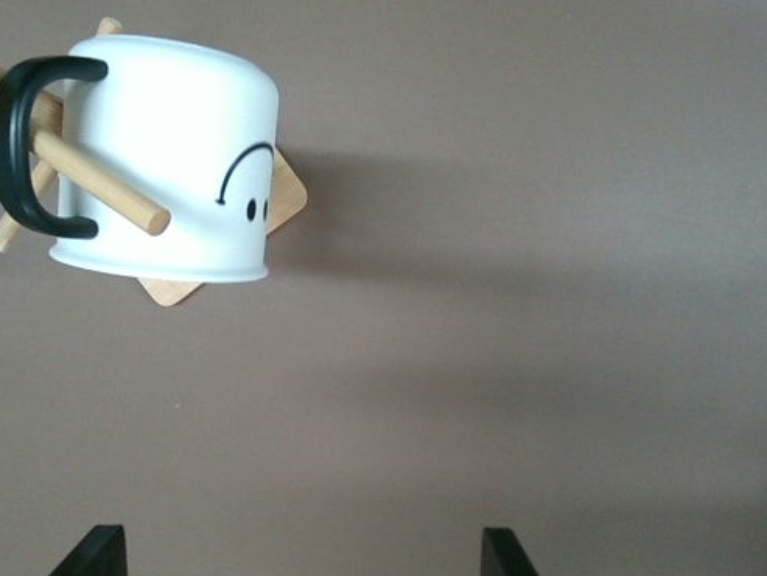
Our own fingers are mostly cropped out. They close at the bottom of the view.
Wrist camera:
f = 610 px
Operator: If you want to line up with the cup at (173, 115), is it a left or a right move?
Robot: Left.
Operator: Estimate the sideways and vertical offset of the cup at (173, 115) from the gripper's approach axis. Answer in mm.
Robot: 52 mm to the left / 136 mm up.
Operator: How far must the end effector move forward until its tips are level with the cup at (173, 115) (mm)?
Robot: 70 mm.
